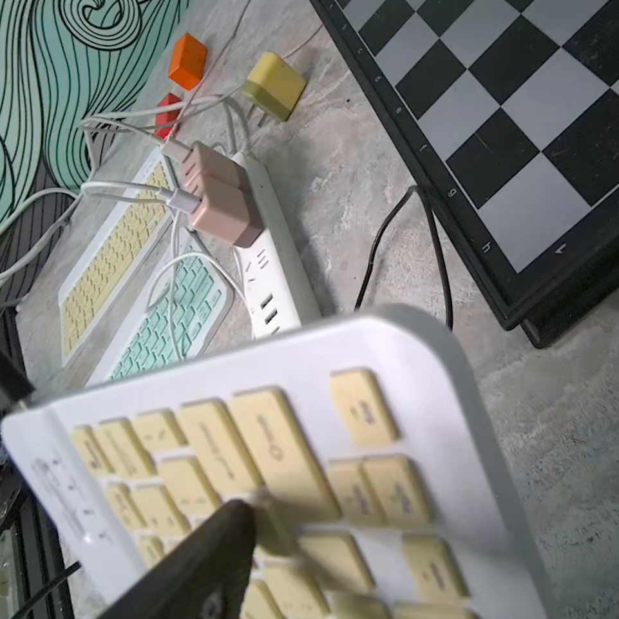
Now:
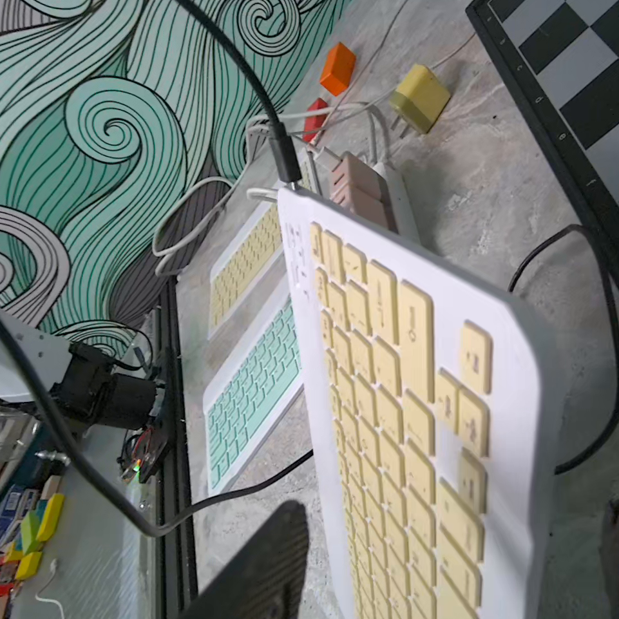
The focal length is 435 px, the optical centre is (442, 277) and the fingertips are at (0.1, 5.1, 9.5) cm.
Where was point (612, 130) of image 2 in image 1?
[437, 101]
